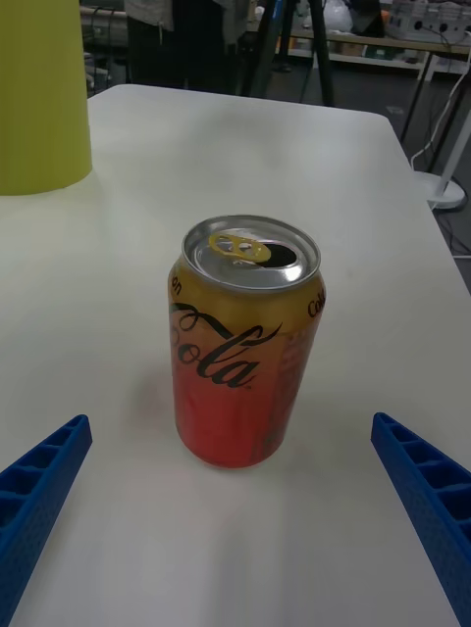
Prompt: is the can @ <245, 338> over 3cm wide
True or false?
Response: true

